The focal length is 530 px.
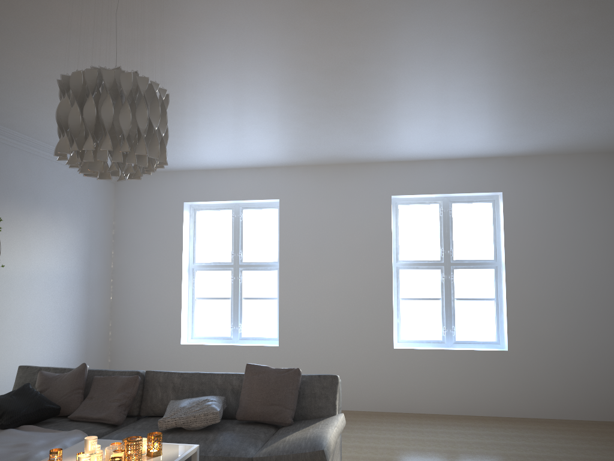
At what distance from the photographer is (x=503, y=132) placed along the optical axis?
4914 millimetres

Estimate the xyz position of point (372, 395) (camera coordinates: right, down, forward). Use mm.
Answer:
(727, 1730, 5888)

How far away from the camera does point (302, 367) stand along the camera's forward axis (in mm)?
6057

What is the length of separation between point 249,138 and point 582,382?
4.22 meters

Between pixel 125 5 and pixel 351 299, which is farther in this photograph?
pixel 351 299

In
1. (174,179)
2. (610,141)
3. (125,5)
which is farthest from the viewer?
(174,179)

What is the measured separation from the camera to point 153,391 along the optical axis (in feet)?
12.9

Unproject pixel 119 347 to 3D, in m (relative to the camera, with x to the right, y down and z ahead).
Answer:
(-2.30, 1.32, 6.49)

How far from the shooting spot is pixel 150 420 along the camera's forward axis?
378 centimetres

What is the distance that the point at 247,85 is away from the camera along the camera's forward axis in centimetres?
377

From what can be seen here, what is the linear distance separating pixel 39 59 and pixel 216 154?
250 centimetres

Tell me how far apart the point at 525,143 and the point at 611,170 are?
3.70ft

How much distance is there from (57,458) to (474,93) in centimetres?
354

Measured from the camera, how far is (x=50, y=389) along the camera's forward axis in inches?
154

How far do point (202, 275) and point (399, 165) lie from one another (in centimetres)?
275

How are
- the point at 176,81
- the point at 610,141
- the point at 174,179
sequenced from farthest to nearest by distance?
the point at 174,179
the point at 610,141
the point at 176,81

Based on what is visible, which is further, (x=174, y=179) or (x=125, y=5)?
(x=174, y=179)

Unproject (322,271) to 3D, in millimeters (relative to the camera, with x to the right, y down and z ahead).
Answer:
(176, 369, 6115)

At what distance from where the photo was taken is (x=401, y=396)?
583 centimetres

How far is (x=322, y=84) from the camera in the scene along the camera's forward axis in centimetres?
376

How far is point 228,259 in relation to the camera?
6.60m

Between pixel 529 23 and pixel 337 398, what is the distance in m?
2.64
